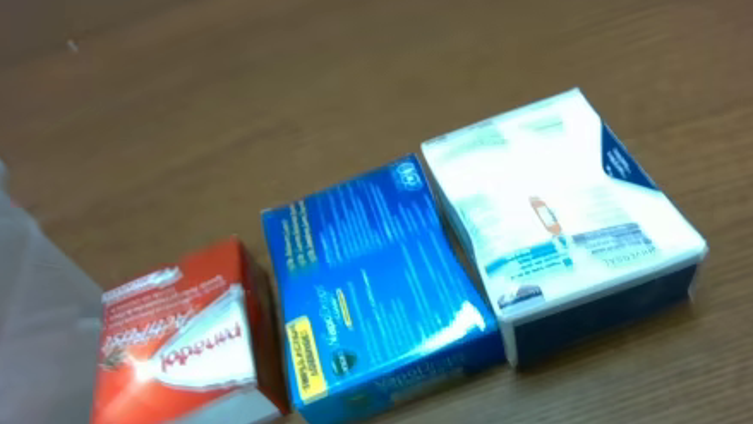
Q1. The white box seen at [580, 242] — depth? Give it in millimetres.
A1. ~206 millimetres.

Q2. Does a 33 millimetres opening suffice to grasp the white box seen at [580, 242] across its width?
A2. No.

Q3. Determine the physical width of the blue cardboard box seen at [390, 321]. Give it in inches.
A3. ~2.9 inches.

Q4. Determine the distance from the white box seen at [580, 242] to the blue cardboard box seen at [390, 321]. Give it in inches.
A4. ~3.1 inches.

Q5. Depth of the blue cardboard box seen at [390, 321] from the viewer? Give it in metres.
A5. ~0.218 metres.

